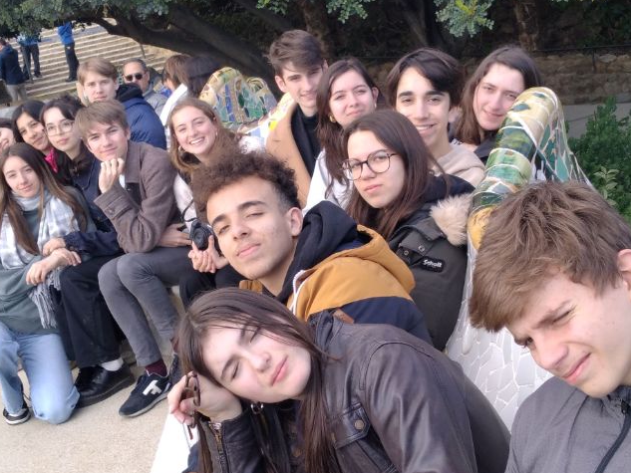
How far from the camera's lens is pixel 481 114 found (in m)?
3.37

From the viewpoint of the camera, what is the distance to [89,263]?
392cm

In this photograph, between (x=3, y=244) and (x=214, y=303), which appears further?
(x=3, y=244)

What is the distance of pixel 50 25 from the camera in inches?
246

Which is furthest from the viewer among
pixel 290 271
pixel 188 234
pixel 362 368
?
pixel 188 234

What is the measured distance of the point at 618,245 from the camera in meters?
1.29

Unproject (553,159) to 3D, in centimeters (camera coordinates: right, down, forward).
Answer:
(89, -29, 282)

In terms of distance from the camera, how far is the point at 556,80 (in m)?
8.75

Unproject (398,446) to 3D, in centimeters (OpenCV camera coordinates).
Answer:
(17, 42, 154)

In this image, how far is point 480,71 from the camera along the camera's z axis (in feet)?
11.2

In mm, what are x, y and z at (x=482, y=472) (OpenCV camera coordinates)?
(373, 526, 1702)

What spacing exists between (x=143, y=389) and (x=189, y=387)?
7.26 feet

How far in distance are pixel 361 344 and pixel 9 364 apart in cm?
280

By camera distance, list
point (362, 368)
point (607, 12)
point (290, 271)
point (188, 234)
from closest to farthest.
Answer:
point (362, 368), point (290, 271), point (188, 234), point (607, 12)

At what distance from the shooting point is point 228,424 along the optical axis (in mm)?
1778

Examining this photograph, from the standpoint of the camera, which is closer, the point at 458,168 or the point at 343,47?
the point at 458,168

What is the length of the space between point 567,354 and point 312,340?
0.63 metres

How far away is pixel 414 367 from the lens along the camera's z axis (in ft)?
5.18

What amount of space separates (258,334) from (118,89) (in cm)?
377

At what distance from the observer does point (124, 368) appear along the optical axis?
416cm

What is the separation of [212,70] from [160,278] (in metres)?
1.98

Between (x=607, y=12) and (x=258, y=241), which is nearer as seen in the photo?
(x=258, y=241)

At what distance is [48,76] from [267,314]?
1792 cm
